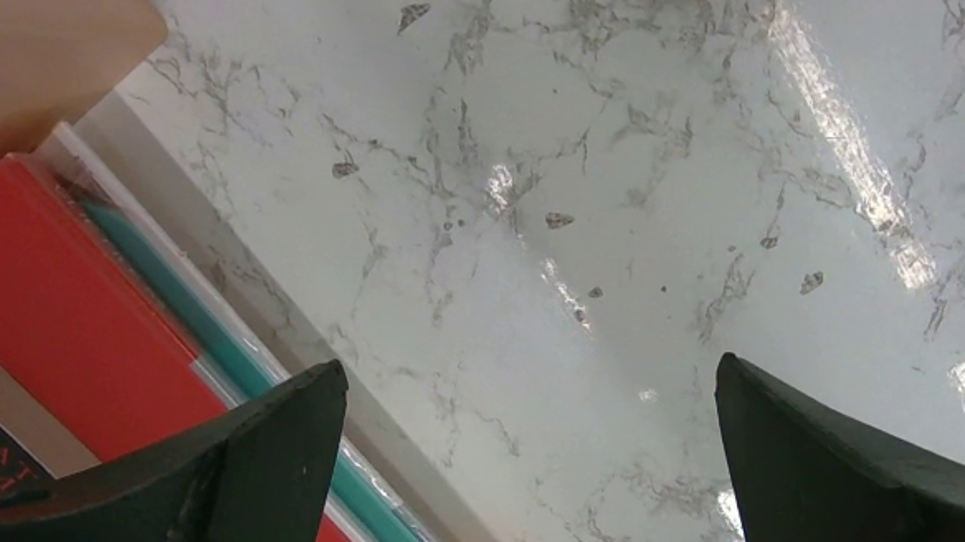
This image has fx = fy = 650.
In normalised coordinates running from -1 at the right edge to +1 at the left edge, is the red plastic folder located at x=86, y=339's horizontal coordinate positive or negative?
A) negative
B) positive
B)
Hooking the red plastic folder located at x=86, y=339 and towing it leftward across the picture would take it which way, away from the centre or toward the centre?
A) away from the centre
B) toward the centre
A)
